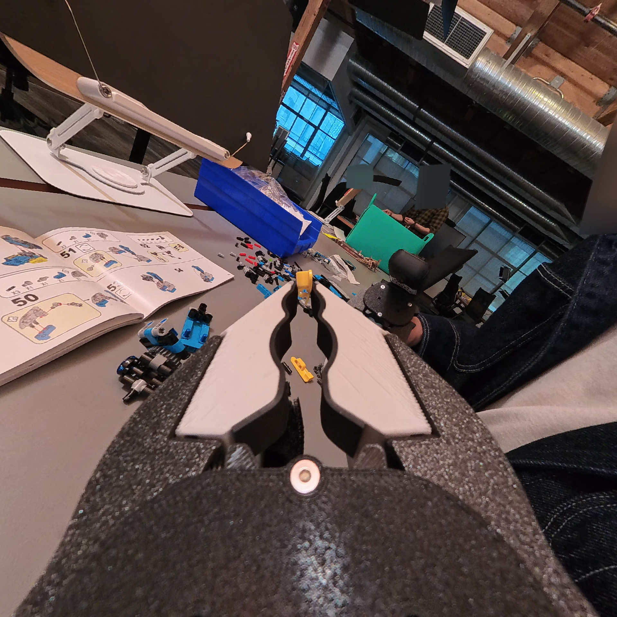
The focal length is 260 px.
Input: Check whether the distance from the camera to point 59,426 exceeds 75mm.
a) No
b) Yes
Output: b
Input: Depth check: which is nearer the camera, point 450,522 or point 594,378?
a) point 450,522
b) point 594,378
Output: a
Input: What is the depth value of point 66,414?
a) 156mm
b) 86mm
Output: a
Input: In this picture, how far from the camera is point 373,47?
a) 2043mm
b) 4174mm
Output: b
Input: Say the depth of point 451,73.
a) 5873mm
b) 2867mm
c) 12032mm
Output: b
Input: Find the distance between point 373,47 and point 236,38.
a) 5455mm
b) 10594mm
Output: a
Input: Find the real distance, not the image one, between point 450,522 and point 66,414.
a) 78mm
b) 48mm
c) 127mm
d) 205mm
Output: d
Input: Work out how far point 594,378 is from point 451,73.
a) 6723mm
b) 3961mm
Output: b
